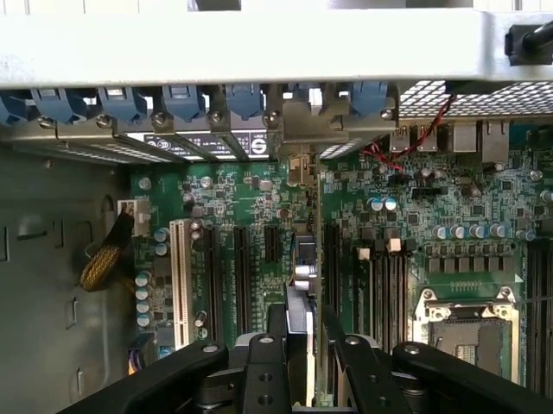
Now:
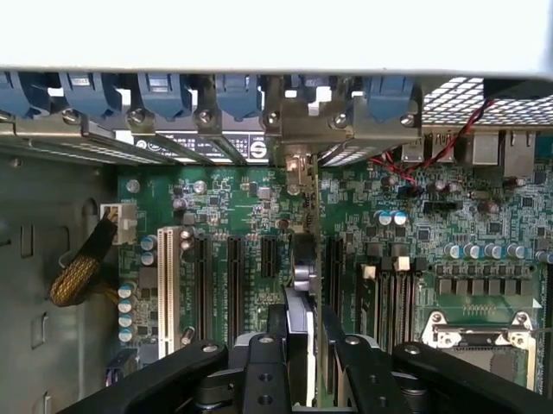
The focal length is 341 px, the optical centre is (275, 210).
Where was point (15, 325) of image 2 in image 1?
[52, 306]
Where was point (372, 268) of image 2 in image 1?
[367, 250]
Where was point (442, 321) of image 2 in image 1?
[433, 297]
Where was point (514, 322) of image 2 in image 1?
[499, 296]
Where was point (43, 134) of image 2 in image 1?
[80, 136]
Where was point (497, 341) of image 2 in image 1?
[483, 314]
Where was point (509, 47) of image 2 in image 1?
[453, 56]
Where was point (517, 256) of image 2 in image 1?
[498, 235]
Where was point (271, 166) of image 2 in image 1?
[271, 161]
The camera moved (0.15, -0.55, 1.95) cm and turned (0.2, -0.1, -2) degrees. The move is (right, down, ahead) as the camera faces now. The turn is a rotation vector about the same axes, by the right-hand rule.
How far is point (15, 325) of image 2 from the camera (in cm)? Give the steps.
Same point in image 1: (52, 306)
Lens distortion: small
Corrected for the turn = (52, 306) rotated by (-0.2, 0.1, 2) degrees = (49, 299)
Parallax in x = 49 − 15 = 34 px
Pixels from centre = 49 − 275 = -226 px
Depth = (focal length × move right − pixels from centre × move ahead) ÷ parallax = (341 × 0.15 − (-226) × 1.95) ÷ 34 = (51.15 − (-440.7)) ÷ 34 = 491.85 ÷ 34 = 14.5 cm
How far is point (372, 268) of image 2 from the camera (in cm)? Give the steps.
Same point in image 1: (367, 250)
Lens distortion: small
Corrected for the turn = (367, 250) rotated by (-0.2, 0.1, 2) degrees = (366, 254)
Parallax in y = 254 − 268 = -14 px
Pixels from centre = 254 − 210 = 44 px
Depth = (focal length × move down − pixels from centre × move ahead) ÷ parallax = (341 × (-0.55) − 44 × 1.95) ÷ (-14) = (-187.55 − 85.8) ÷ (-14) = -273.35 ÷ (-14) = 19.5 cm
